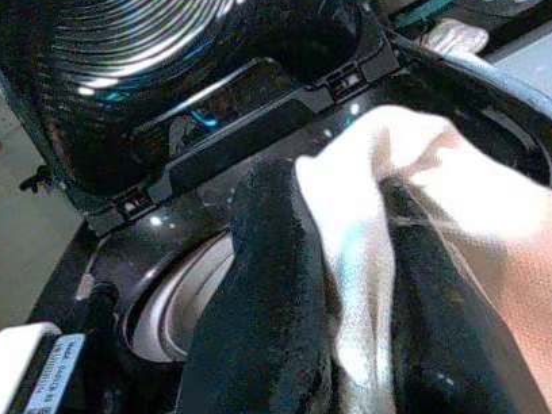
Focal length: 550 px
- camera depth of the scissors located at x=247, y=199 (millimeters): Can't see any scissors
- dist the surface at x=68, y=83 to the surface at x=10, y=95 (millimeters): 92
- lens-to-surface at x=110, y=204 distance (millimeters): 759
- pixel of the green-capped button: Not visible
